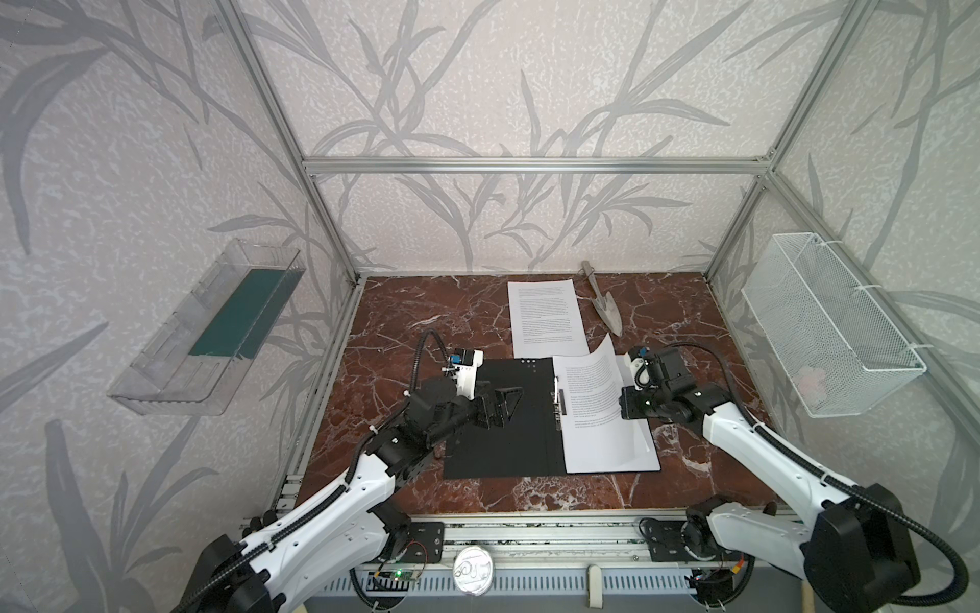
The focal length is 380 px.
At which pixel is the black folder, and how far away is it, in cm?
(530, 442), 88.3 cm
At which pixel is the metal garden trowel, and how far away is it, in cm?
(603, 302), 116.1 cm
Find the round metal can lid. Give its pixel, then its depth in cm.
(473, 569), 68.1 cm
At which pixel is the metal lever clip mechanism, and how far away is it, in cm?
(559, 407), 92.8 cm
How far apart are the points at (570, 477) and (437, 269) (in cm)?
77.0
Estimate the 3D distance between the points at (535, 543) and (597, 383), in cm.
38.8
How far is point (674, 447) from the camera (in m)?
0.88
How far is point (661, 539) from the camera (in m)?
0.75
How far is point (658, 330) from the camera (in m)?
1.10
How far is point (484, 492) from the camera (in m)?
0.82
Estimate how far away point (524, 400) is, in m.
0.73
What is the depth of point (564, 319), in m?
1.13
